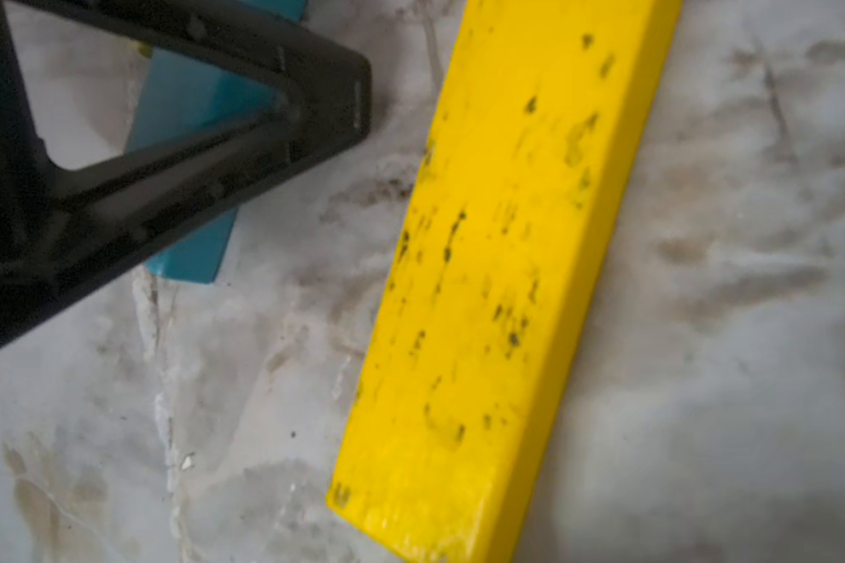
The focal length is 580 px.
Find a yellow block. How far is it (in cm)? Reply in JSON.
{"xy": [572, 10], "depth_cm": 8.2}
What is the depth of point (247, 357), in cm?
13.1
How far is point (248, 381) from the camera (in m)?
0.130
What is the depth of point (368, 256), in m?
0.115
